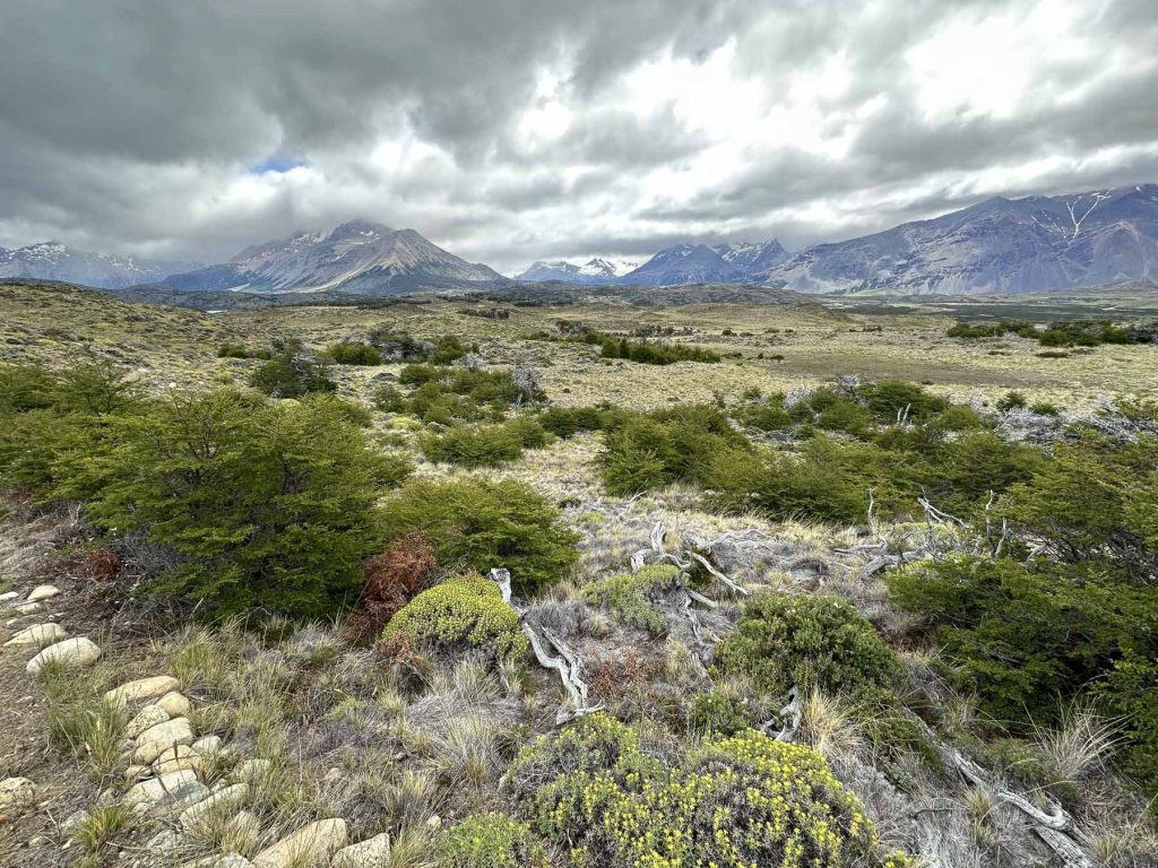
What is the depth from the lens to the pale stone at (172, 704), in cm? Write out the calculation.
Edges: (164, 694), (186, 715)
Physical span across the line of sight: about 21.0 cm
Span in pixels = sqrt((186 - 164)^2 + (715 - 694)^2) = 30 px
Focal length: about 480 px
Depth = focal length * physical span / span in pixels = 480 * 21.0 / 30 = 336.0 cm
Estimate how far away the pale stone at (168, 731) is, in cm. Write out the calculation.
Edges: (136, 739), (193, 736)
Physical span across the line of sight: about 37.0 cm
Span in pixels = sqrt((193 - 136)^2 + (739 - 736)^2) = 57 px
Depth = focal length * physical span / span in pixels = 480 * 37.0 / 57 = 311.6 cm
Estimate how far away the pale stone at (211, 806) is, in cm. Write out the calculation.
Edges: (179, 821), (248, 786)
Physical span across the line of sight: about 40.3 cm
Span in pixels = sqrt((248 - 179)^2 + (821 - 786)^2) = 77 px
Depth = focal length * physical span / span in pixels = 480 * 40.3 / 77 = 251.2 cm
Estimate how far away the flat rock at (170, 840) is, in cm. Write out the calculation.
Edges: (145, 848), (188, 836)
Physical span across the line of sight: about 21.6 cm
Span in pixels = sqrt((188 - 145)^2 + (848 - 836)^2) = 45 px
Depth = focal length * physical span / span in pixels = 480 * 21.6 / 45 = 230.4 cm
